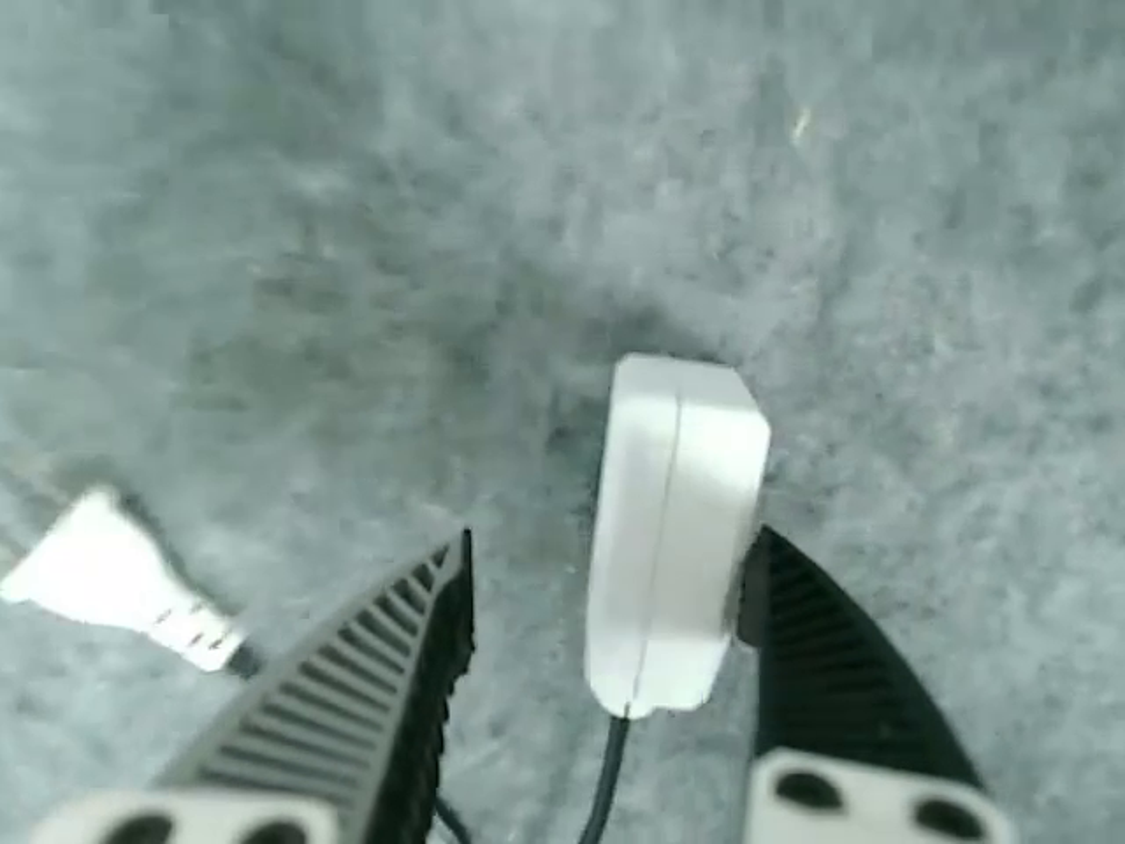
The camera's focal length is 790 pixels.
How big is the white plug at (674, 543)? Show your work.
Real size ≈ 5.7 cm
Opposite edges: (653, 708), (697, 363)
Size in pixels = √((697 − 653)² + (708 − 363)²) = 348 px
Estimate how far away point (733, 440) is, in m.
0.114
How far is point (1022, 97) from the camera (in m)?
0.115
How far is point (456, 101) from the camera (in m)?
0.122
